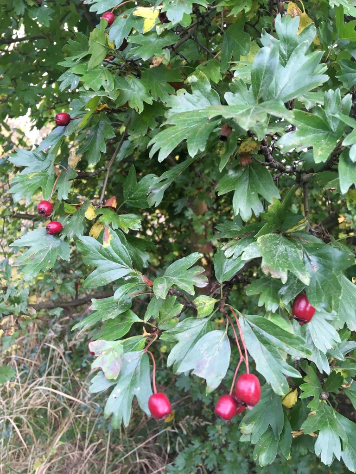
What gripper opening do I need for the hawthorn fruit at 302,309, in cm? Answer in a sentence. A grasp on the hawthorn fruit at 302,309 requires a jaw opening of about 0.9 cm.
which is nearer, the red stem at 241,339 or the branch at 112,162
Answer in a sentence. Comparing how far the red stem at 241,339 and the branch at 112,162 are from the camera, the nearer is the red stem.
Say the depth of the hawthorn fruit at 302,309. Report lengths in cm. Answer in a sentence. The hawthorn fruit at 302,309 appears at a camera distance of 15.9 cm.
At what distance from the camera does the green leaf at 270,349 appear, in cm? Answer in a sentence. From the lens, the green leaf at 270,349 is about 15.1 cm away.
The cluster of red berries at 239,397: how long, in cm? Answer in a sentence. The estimate for the length of the cluster of red berries at 239,397 is 1.9 cm.
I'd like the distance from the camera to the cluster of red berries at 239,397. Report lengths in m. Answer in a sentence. In camera coordinates, the cluster of red berries at 239,397 has a depth of 0.148 m.
